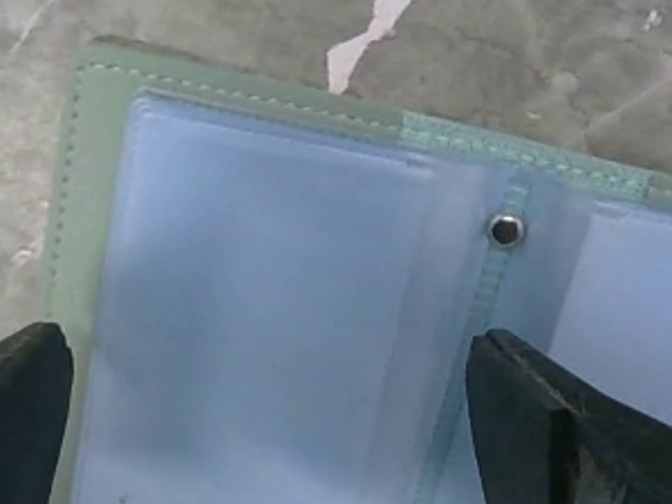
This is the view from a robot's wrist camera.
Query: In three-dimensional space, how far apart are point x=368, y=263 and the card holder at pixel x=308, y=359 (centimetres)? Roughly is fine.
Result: 2 cm
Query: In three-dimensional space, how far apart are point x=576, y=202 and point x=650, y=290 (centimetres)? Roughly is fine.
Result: 2 cm
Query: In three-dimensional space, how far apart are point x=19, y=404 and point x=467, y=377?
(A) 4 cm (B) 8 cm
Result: B
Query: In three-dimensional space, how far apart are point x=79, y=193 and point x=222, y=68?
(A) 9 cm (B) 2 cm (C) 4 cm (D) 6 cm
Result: C
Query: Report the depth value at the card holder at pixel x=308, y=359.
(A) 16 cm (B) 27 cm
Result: A
